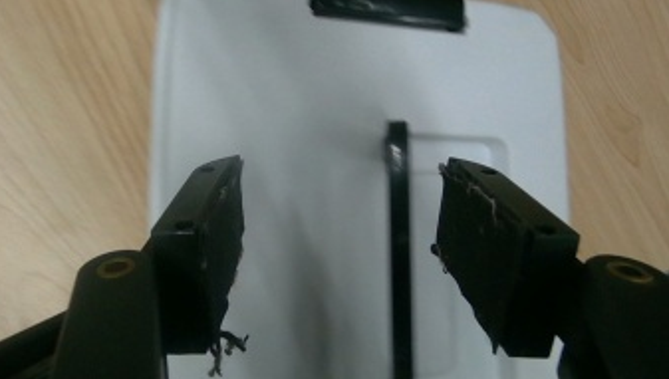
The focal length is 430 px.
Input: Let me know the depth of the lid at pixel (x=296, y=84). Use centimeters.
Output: 15.8
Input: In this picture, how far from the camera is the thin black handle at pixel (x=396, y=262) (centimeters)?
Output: 17.1
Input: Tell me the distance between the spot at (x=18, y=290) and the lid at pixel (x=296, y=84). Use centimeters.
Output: 12.6
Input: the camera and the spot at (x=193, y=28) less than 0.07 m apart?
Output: No
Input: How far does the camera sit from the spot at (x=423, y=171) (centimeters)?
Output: 18.0
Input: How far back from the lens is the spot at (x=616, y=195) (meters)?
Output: 0.250
